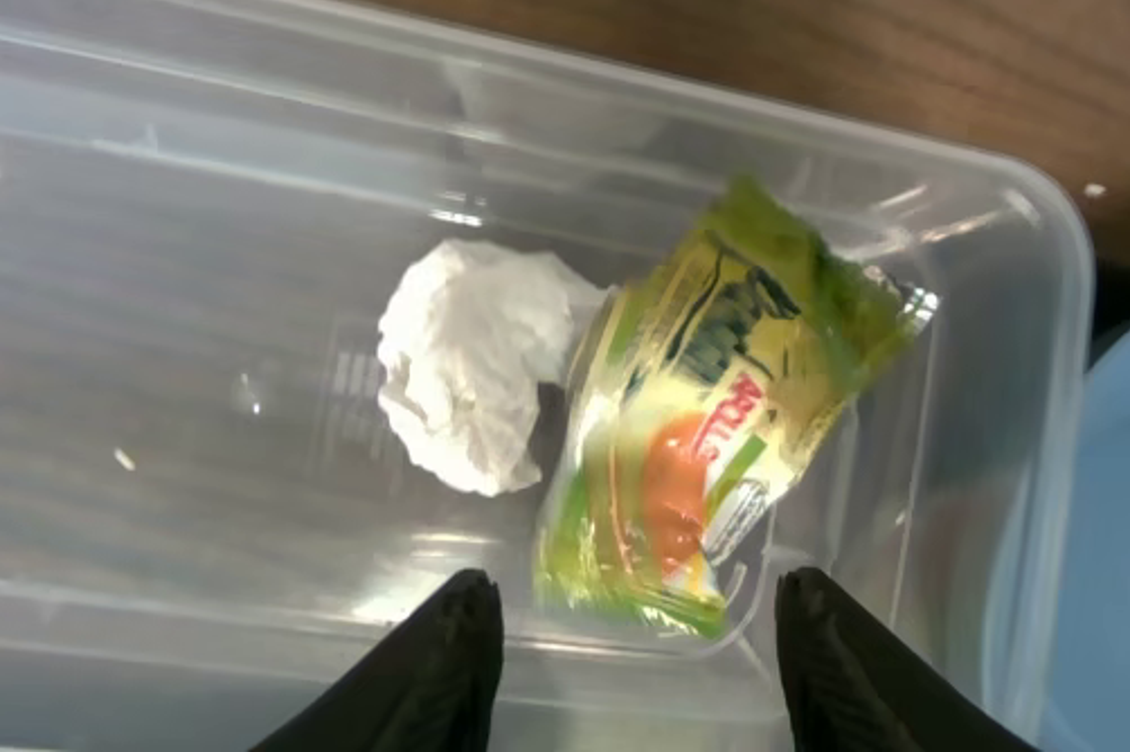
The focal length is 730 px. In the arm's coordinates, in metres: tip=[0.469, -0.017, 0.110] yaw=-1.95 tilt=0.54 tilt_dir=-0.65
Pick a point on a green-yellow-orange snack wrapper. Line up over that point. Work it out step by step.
Green-yellow-orange snack wrapper: at (777, 316)
Spot straight below the gripper: (562, 491)
Error right in the image: about 0.040 m
Error up in the image: about 0.045 m
Image right, in the arm's axes = (cos(yaw), sin(yaw)) = (cos(-1.95), sin(-1.95)) = (-0.370, -0.929)
Image up, in the arm's axes = (-sin(yaw), cos(yaw)) = (0.929, -0.370)
Move = error right * image right + error up * image up = 0.040 * (-0.370, -0.929) + 0.045 * (0.929, -0.370) = (0.027, -0.054) m
Target = tip + move = (0.469, -0.017) + (0.027, -0.054) = (0.496, -0.071) m
Length of the move = sqrt(0.027^2 + (-0.054)^2) = 0.060 m
Lined up before moving (within 0.02 m)? 0.060 >= 0.02, so no
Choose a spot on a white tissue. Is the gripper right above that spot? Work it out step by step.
White tissue: at (494, 309)
Spot straight below the gripper: (562, 491)
Error right in the image: about -0.020 m
Error up in the image: about 0.047 m
Image right, in the arm's axes = (cos(yaw), sin(yaw)) = (cos(-1.95), sin(-1.95)) = (-0.370, -0.929)
Image up, in the arm's axes = (-sin(yaw), cos(yaw)) = (0.929, -0.370)
Move = error right * image right + error up * image up = -0.020 * (-0.370, -0.929) + 0.047 * (0.929, -0.370) = (0.051, 0.001) m
Target = tip + move = (0.469, -0.017) + (0.051, 0.001) = (0.520, -0.016) m
Length of the move = sqrt(0.051^2 + 0.001^2) = 0.051 m
Lined up (within 0.02 m)? 0.051 >= 0.02, so no
